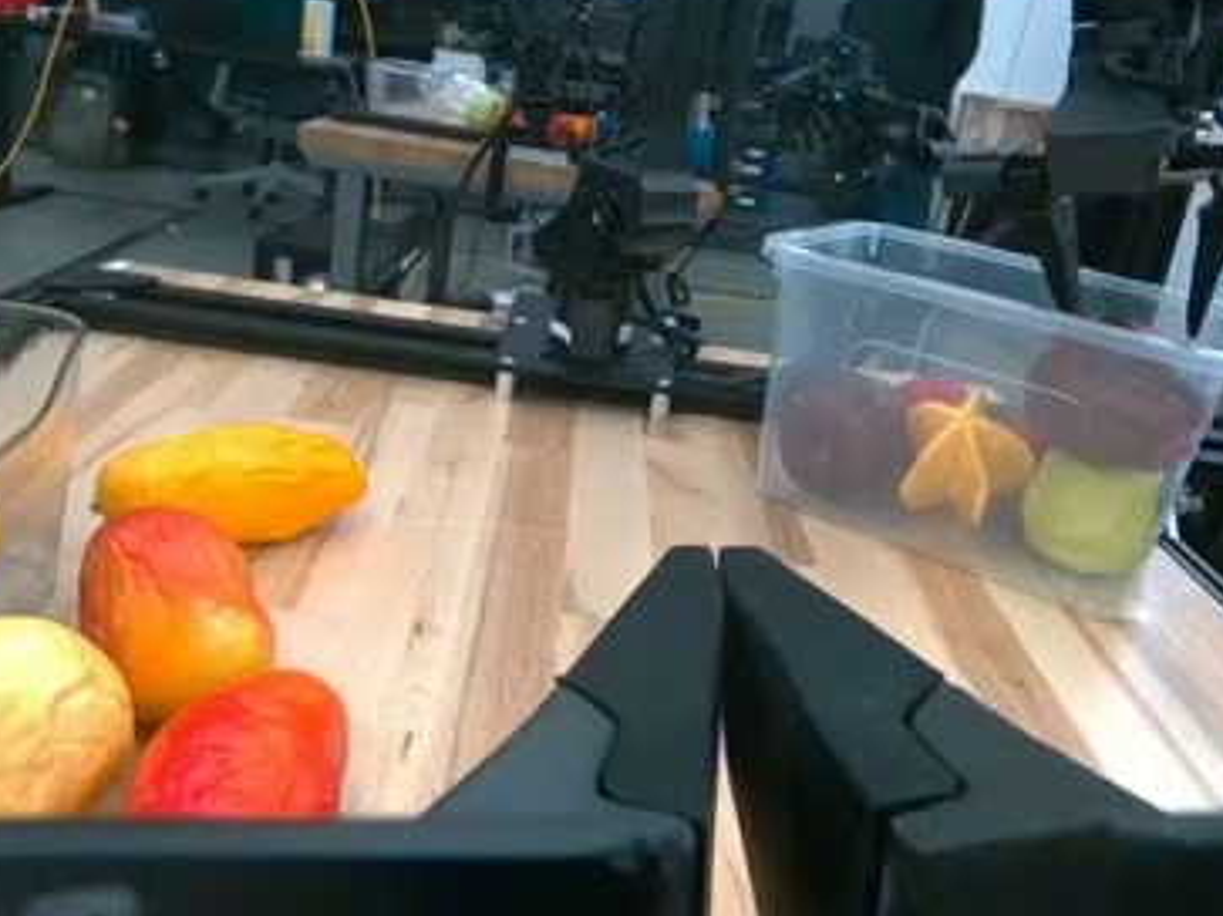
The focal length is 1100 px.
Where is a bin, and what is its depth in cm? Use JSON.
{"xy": [982, 422], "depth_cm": 56.3}
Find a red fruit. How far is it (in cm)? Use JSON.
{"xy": [240, 762], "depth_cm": 28.6}
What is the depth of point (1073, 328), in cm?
51.8
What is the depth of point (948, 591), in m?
0.567
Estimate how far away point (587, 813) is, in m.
0.058
